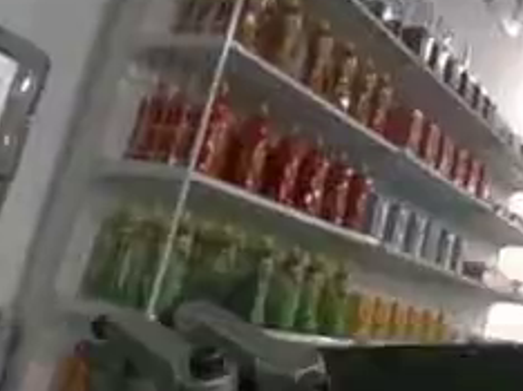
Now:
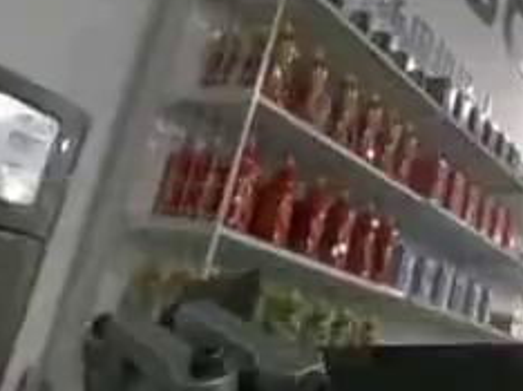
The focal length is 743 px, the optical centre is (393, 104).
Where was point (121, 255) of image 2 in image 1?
[92, 200]
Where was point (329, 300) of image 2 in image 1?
[302, 246]
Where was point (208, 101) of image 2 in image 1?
[180, 47]
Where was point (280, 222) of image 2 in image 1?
[253, 169]
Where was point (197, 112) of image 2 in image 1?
[169, 57]
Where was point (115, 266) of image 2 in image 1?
[86, 211]
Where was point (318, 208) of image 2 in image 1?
[292, 156]
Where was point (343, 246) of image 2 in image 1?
[316, 194]
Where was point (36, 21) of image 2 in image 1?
out of view
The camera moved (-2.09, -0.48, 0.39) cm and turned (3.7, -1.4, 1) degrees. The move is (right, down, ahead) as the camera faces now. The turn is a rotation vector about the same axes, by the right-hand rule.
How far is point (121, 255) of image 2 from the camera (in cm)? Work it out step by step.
In image 1: (92, 200)
Lens distortion: small
With the camera's turn undone = (92, 200) rotated by (-3.7, 1.4, -1) degrees = (112, 253)
Disparity in x = 112 - 121 = -9 px, too small to triangulate
Depth by eye: about 177.8 cm
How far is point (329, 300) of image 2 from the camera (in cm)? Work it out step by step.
In image 1: (302, 246)
Lens distortion: small
With the camera's turn undone = (302, 246) rotated by (-3.7, 1.4, -1) degrees = (322, 297)
Disparity in x = 322 - 329 = -7 px, too small to triangulate
Depth by eye: about 226.5 cm
